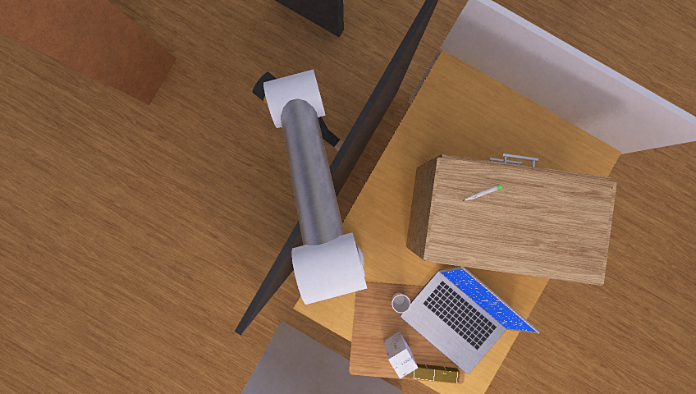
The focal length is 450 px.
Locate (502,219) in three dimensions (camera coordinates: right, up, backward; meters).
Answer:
(0.444, -0.065, -1.287)

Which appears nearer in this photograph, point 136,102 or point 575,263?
point 575,263

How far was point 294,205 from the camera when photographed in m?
2.586

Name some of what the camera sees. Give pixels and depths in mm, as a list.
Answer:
- box [435,373]: 1624 mm
- laptop [462,316]: 1655 mm
- cup [400,303]: 1665 mm

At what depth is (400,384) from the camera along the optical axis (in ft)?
8.441

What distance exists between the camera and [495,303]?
1.514 m

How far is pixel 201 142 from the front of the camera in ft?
8.501

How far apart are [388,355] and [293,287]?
1.166m

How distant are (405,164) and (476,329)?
2.181ft

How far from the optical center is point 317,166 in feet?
3.002

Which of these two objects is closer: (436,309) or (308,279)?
(308,279)

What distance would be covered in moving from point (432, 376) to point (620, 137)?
1078mm

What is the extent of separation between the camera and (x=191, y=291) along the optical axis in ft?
8.461

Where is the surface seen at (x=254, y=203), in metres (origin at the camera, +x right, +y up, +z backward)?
(-0.538, -0.040, -2.586)

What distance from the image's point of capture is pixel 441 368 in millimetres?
1646

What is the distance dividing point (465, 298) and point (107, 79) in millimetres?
1882

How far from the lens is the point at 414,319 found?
5.434ft

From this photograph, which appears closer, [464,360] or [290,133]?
[290,133]
